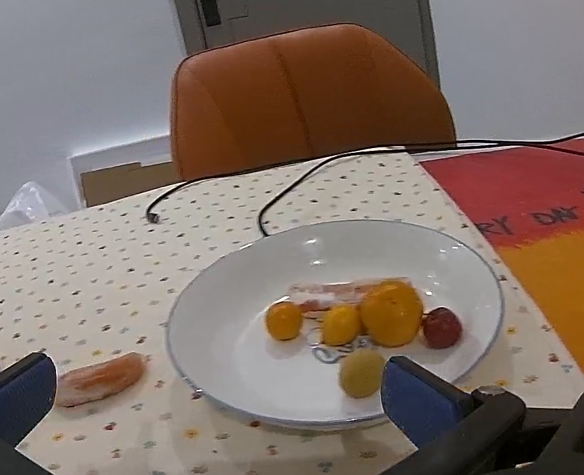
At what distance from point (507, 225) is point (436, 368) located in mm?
213

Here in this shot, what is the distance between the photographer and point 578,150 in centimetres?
55.0

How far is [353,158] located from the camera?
63.4 centimetres

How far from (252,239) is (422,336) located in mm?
218

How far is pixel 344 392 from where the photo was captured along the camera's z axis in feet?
0.910

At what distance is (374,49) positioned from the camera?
81.9cm

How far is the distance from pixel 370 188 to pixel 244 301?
9.71 inches

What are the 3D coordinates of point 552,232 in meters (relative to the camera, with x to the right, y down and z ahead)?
(0.234, -0.004, 0.414)

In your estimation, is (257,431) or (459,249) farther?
(459,249)

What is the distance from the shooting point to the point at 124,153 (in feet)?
5.860

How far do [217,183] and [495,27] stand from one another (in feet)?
3.467

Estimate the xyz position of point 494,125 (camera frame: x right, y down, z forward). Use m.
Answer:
(0.625, -0.334, 1.450)

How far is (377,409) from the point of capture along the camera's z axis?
0.263 m

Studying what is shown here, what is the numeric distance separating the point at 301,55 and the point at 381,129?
0.180 m

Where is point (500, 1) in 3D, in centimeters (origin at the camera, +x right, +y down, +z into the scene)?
(57.9, -62.1, 118.7)

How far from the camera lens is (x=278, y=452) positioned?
255 mm

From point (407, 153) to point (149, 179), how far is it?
1334mm

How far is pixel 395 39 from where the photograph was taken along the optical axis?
1.730 metres

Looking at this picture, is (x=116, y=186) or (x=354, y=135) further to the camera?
(x=116, y=186)

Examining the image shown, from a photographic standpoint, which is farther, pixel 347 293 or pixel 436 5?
pixel 436 5

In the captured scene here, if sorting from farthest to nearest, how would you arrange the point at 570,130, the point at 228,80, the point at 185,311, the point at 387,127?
the point at 570,130, the point at 387,127, the point at 228,80, the point at 185,311

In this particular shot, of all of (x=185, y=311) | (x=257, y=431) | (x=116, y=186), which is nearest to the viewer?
(x=257, y=431)

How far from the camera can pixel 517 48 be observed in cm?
118.8
